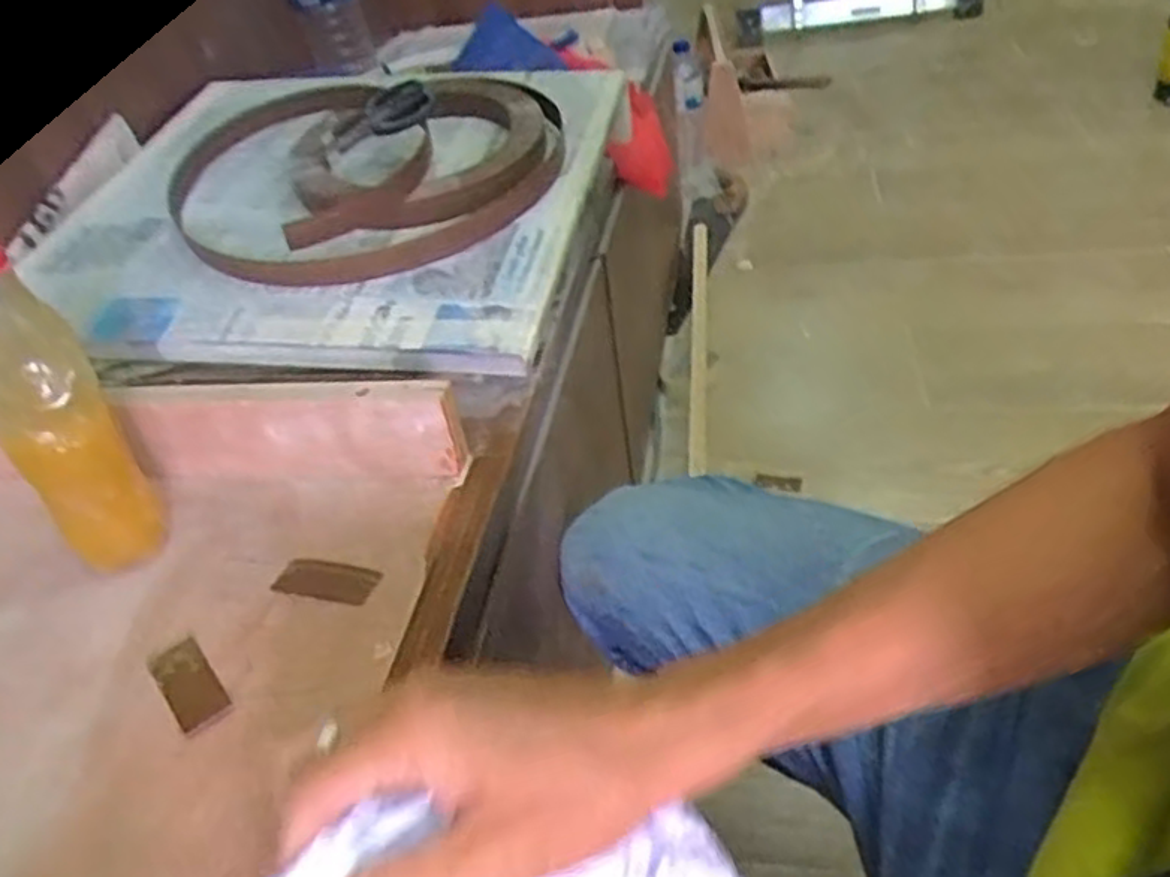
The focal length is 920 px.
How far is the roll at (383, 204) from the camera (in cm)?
75.0
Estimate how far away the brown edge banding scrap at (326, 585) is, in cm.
46.3
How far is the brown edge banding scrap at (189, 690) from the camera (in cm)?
41.9
